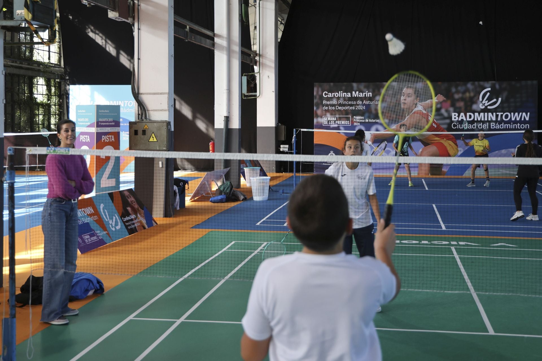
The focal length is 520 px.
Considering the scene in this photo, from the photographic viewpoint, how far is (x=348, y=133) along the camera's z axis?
74.6 feet

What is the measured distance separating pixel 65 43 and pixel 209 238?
64.2 feet

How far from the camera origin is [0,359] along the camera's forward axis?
175 inches

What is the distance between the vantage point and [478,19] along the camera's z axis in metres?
22.0

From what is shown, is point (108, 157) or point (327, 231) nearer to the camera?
point (327, 231)

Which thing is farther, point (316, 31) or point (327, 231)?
point (316, 31)

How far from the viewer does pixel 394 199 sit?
15.0m

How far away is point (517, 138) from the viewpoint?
2120cm

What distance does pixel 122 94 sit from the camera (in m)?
23.0

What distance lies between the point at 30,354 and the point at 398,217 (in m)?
8.89

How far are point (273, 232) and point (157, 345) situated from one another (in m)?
5.48

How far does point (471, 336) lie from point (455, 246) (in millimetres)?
4071

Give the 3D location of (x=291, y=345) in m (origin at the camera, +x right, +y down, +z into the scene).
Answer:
(0.07, 0.53, 1.69)

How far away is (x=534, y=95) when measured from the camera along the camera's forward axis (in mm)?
20984

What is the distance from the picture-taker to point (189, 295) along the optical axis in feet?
20.5

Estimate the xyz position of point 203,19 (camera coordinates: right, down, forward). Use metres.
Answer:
(-2.71, -6.42, 20.94)

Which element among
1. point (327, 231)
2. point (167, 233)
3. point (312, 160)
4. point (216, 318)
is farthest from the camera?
point (167, 233)

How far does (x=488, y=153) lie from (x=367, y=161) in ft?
63.2

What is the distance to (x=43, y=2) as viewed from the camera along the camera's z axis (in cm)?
588

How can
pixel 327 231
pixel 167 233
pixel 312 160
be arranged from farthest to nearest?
pixel 167 233 > pixel 312 160 > pixel 327 231

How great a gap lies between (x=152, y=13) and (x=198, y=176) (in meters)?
11.1

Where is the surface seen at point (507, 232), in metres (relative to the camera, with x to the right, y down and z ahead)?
(4.57, 1.01, 10.12)

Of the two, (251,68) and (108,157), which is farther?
(251,68)
